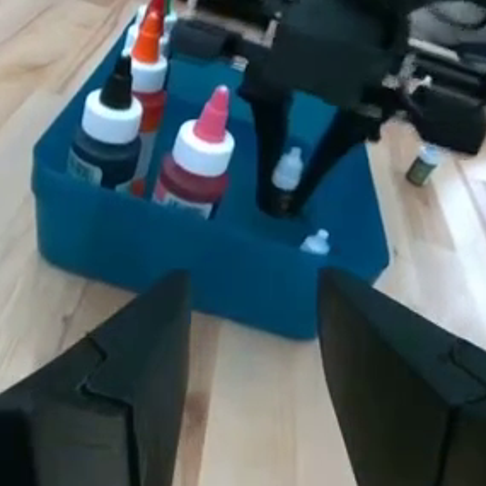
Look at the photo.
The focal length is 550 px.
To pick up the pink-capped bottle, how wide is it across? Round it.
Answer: roughly 3 centimetres
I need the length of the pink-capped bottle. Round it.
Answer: Around 6 centimetres, longest side.
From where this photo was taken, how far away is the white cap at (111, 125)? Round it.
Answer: Roughly 26 centimetres.
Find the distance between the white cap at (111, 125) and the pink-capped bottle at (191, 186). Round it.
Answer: My estimate is 5 centimetres.
